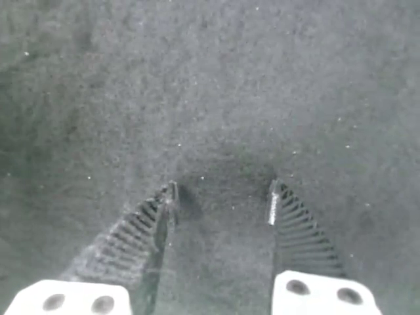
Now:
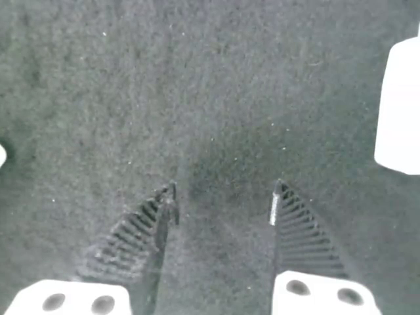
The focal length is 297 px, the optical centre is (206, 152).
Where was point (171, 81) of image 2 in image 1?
[237, 60]
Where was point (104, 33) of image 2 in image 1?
out of view
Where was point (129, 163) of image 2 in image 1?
[178, 145]
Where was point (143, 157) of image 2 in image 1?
[194, 140]
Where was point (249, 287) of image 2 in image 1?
hidden
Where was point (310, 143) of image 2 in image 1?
[378, 144]
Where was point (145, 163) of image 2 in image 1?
[195, 147]
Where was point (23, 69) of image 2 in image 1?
[74, 28]
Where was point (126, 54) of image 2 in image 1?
[191, 24]
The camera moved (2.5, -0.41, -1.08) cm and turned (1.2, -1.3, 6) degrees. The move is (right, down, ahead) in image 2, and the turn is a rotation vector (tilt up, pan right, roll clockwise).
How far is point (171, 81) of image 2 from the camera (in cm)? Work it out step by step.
Same point in image 1: (237, 60)
Lens distortion: small
Corrected for the turn = (237, 60) rotated by (-1.2, 1.3, -6) degrees = (234, 63)
Shift in x = 234 - 171 = 63 px
Pixels from centre = 234 - 206 = 28 px
Depth = (focal length * move right - pixels from centre * move ahead) / shift = (297 * 2.5 - 28 * (-1.08)) / 63 = (742.5 - (-30.24)) / 63 = 772.74 / 63 = 12.3 cm
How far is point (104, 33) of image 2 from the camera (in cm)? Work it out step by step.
Same point in image 1: out of view, so can't triangulate
Estimated depth ≈ 12.1 cm
